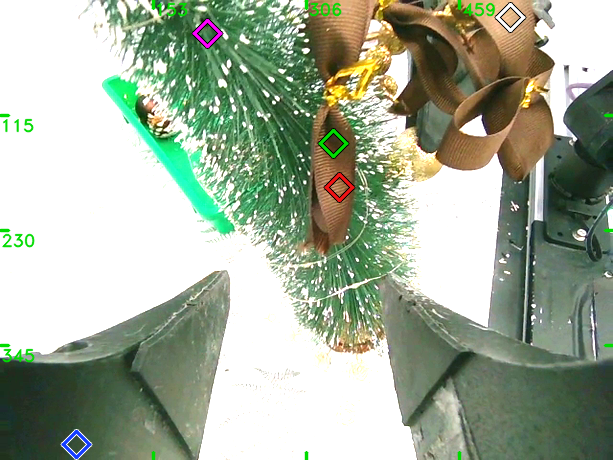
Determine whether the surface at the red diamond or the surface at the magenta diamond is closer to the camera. The surface at the magenta diamond
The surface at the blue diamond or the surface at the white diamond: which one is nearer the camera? The surface at the blue diamond
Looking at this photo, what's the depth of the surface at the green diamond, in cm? 12.9 centimeters
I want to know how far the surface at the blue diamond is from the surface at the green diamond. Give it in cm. 10.6 centimeters
